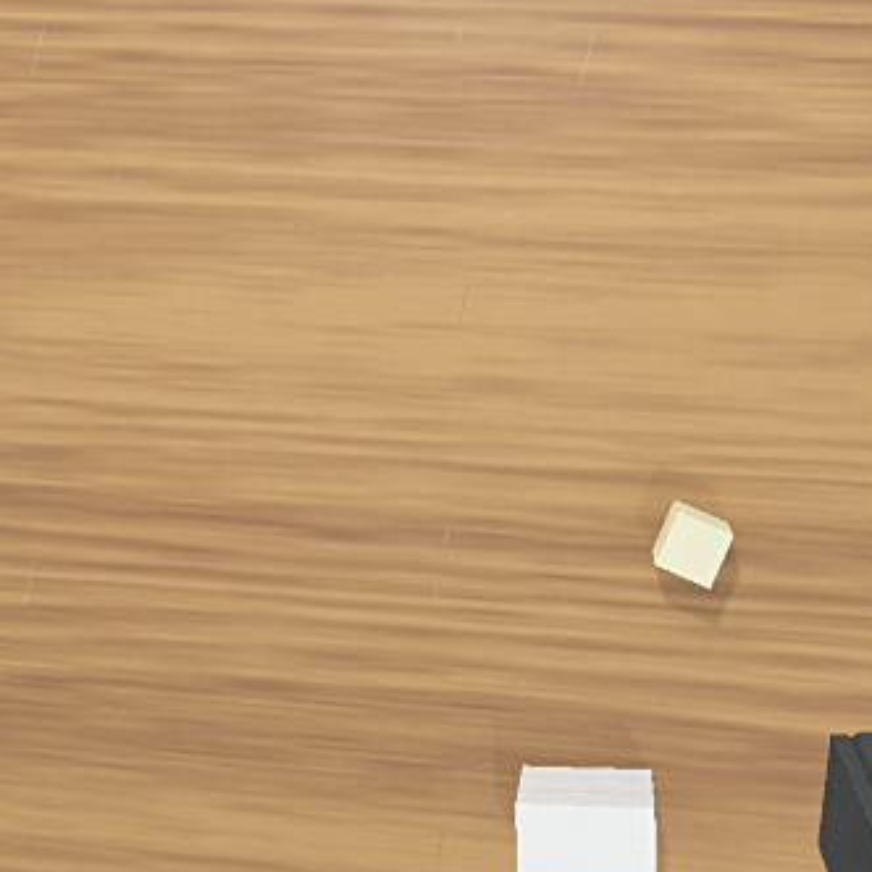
Quick check: fingertips to the block seen at x=587, y=828, along the approach axis, how far? Give it in inches.
8.7 inches
Gripper aimed at point x=98, y=24, within 2 inches? Answer yes or no.
no
Tell me the sideways offset of the block seen at x=587, y=828 relative to the end effector. Give it in inches.
right 1.8 inches
Is the block seen at x=692, y=545 on the gripper's right or left side?
right
How far to go forward till I'm level with the block seen at x=692, y=545? Give it in inches.
9.9 inches
Report the distance point x=98, y=24 lies ahead of the fingertips along the gripper's heading. Give it in inches.
13.3 inches
